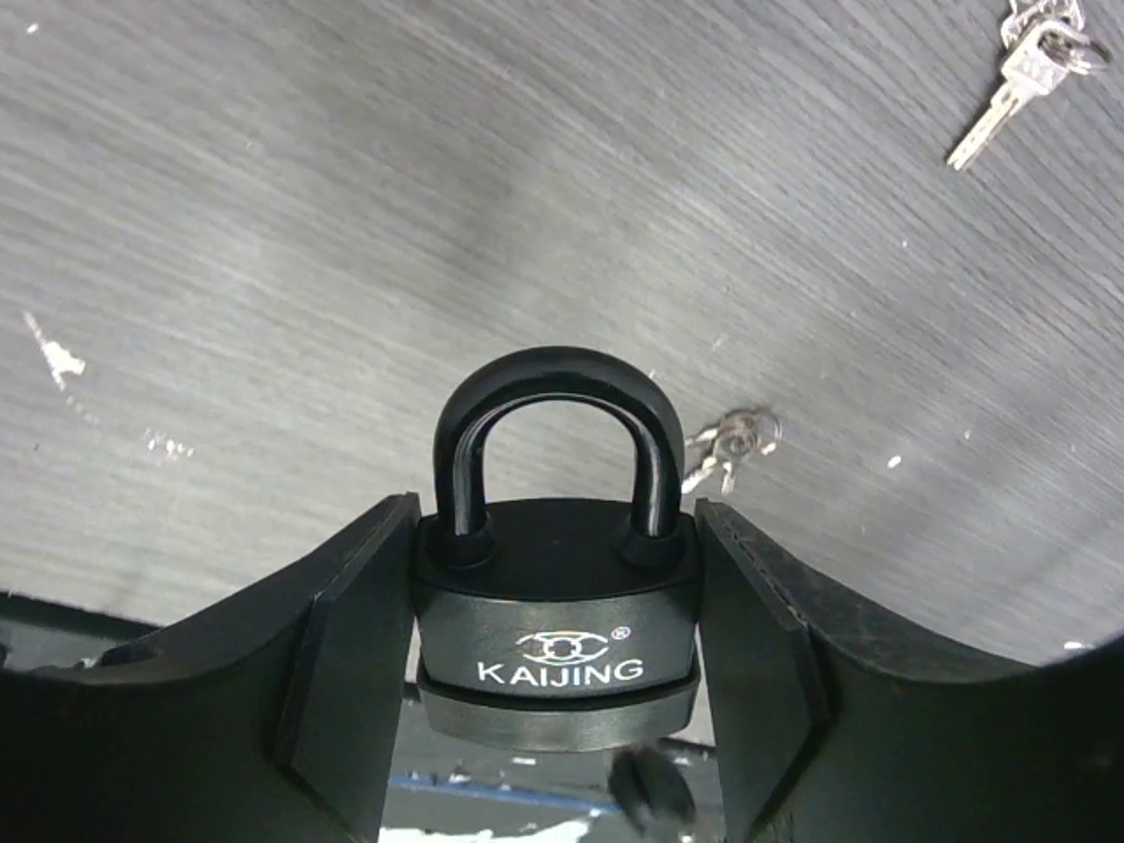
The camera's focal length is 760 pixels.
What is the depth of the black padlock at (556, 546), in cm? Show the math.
Real span: about 7.3 cm
Endpoints: (556, 348), (556, 750)
Span in the image = 750 - 348 = 402 px
Distance = focal length * real span / span in the image = 760 * 7.3 / 402 = 13.8 cm
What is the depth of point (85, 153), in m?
0.171
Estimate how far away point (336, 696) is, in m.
0.094
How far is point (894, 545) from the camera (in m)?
0.326
